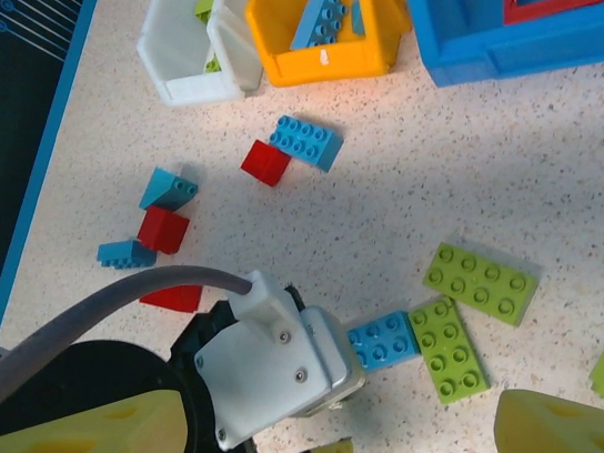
Operator: Of the red cube at pixel (161,231) and the small light blue brick at pixel (383,342), is the red cube at pixel (161,231) the one that isn't nearer the camera?
Robot: yes
Operator: Is this statement true or false: the red cube at pixel (161,231) is not to the left of the small light blue brick at pixel (383,342)?
Robot: false
Operator: A curtain is raised over the photo from its bottom edge. Which of the red cube at pixel (161,231) or the small light blue brick at pixel (383,342) gets covered first?
Robot: the small light blue brick
Operator: Does nudging the small light blue brick at pixel (383,342) on its right side, as the camera sees it, move it closer or farther, relative to the red cube at pixel (161,231)?
Robot: closer
